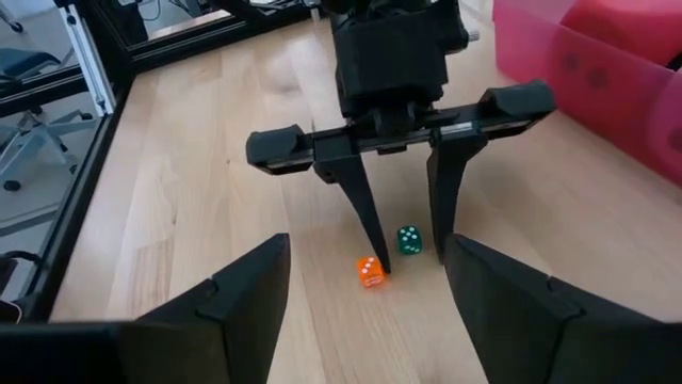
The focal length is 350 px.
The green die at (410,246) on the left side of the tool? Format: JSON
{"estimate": false}
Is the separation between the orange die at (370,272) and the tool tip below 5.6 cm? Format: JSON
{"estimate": false}
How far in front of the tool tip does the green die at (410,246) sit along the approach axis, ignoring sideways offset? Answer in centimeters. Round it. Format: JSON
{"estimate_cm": 10}
